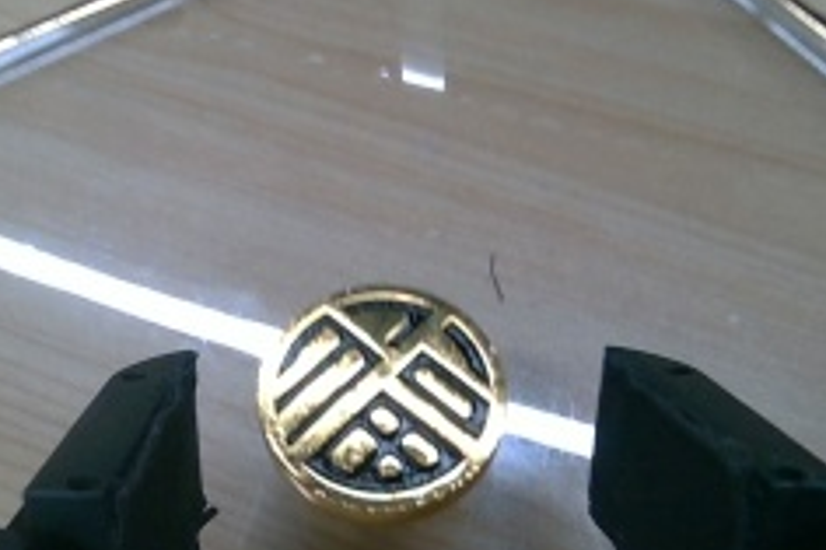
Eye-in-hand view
The round gold knob at column 379, row 376 is roughly 1.4 inches across.
The distance between the lens and the round gold knob at column 379, row 376 is 4.4 inches.
